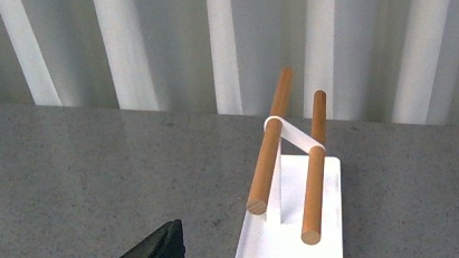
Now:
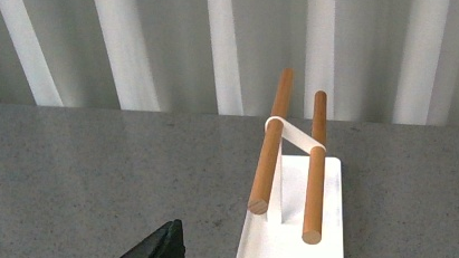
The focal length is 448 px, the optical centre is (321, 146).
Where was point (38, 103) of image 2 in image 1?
[37, 102]
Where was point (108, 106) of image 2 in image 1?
[107, 106]
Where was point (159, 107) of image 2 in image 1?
[157, 107]
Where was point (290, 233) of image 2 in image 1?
[289, 234]
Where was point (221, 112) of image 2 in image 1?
[220, 111]
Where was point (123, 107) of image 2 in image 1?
[122, 107]
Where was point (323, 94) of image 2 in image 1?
[322, 93]
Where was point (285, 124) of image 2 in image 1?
[284, 124]
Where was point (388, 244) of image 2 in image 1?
[387, 243]
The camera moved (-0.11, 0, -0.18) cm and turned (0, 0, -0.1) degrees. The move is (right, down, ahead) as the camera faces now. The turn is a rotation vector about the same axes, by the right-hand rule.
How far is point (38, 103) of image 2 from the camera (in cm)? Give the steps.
Match in image 1: (37, 102)
Lens distortion: small
Without the rotation = (37, 102) rotated by (0, 0, 0.1) degrees = (37, 102)
Parallax in x = 37 - 38 = -1 px, too small to triangulate
Depth: about 72.7 cm
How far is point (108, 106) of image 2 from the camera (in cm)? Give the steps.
Match in image 1: (107, 106)
Lens distortion: small
Without the rotation = (107, 106) rotated by (0, 0, 0.1) degrees = (107, 106)
Parallax in x = 107 - 108 = -1 px, too small to triangulate
Depth: about 75.0 cm
